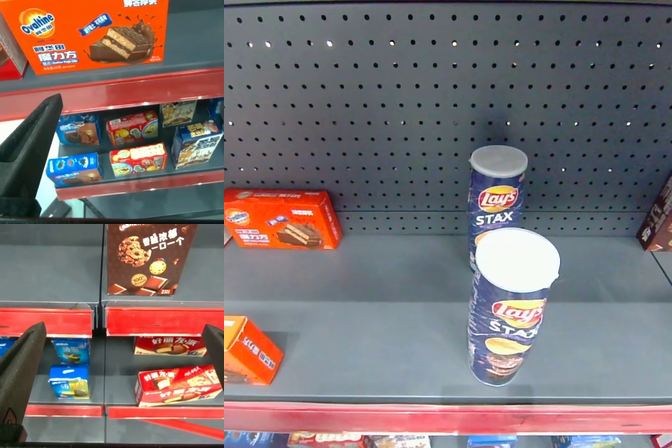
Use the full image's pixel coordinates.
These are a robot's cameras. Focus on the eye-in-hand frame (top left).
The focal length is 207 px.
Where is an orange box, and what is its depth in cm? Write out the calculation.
Position in the image: (91, 34)
Opposite edges: (15, 37), (165, 37)
Span in pixels = 165 - 15 = 150 px
Physical span ≈ 17.2 cm
Depth = focal length * physical span / span in pixels = 207 * 17.2 / 150 = 23.7 cm
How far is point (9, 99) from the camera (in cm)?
27.3
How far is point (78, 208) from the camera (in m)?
1.094
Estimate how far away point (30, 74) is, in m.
0.283
